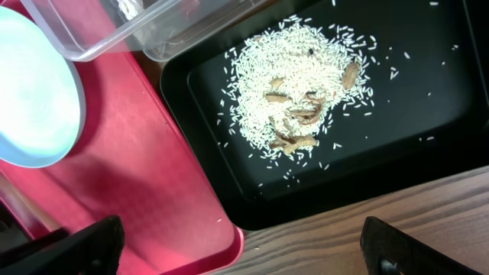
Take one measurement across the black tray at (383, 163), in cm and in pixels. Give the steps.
Real size ≈ 26.3 cm
Edges: (187, 139), (477, 55)
Size in the image = √((477 - 187)² + (139 - 55)²) = 302 px
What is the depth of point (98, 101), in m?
0.286
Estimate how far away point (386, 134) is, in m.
0.238
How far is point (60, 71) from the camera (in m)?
0.278
